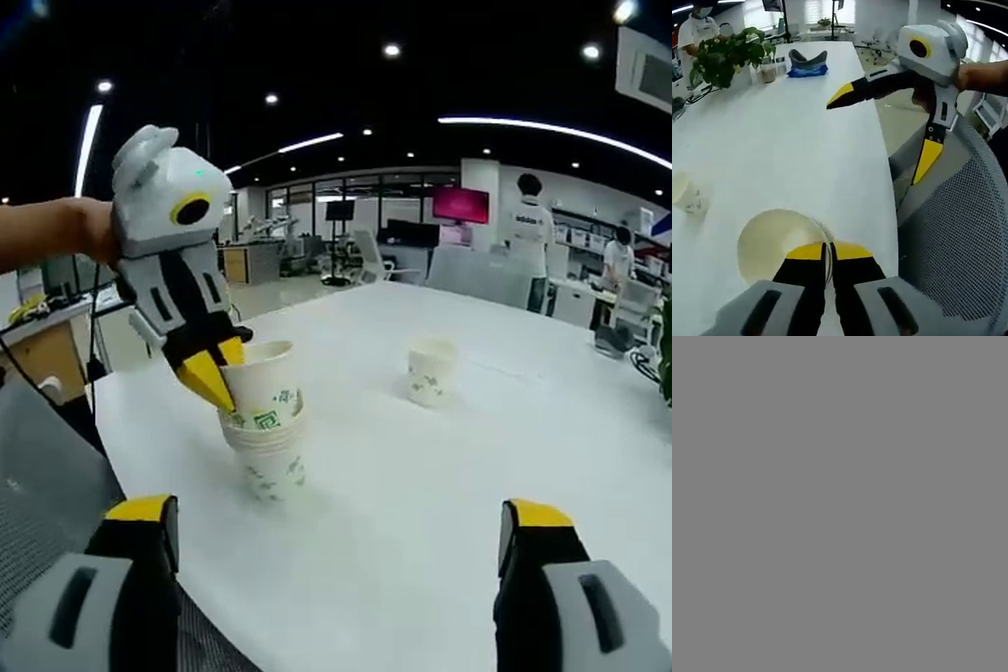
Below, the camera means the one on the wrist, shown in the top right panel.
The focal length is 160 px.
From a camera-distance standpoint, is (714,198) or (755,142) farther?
(755,142)

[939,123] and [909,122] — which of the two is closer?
[939,123]

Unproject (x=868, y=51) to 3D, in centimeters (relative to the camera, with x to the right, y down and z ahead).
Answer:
(92.3, -339.9, 370.4)

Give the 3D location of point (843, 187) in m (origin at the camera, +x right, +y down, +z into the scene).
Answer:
(0.006, 0.036, 0.292)

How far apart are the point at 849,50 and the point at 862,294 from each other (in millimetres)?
1346

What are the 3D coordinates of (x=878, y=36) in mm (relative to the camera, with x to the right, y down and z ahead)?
(1242, -3848, 3395)

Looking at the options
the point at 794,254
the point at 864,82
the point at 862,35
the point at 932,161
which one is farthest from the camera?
the point at 862,35

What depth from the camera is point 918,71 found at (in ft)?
0.527

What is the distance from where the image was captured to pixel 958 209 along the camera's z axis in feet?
0.628

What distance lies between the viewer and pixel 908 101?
2.161 meters

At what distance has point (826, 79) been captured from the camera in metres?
0.581

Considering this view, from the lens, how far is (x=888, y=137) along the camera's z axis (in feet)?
5.417

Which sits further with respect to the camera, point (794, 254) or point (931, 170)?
point (931, 170)

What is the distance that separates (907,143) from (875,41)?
15.866ft

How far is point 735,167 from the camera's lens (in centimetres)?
30.5

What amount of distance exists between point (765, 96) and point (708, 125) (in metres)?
0.241

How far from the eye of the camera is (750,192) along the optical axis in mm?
271

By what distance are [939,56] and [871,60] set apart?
4.167m

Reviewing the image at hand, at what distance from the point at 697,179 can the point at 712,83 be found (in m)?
0.487

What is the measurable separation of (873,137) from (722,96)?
692 mm

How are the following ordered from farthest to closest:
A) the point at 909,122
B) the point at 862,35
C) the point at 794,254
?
the point at 862,35 > the point at 909,122 > the point at 794,254

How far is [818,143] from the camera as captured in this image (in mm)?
357

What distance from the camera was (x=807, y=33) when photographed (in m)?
2.424
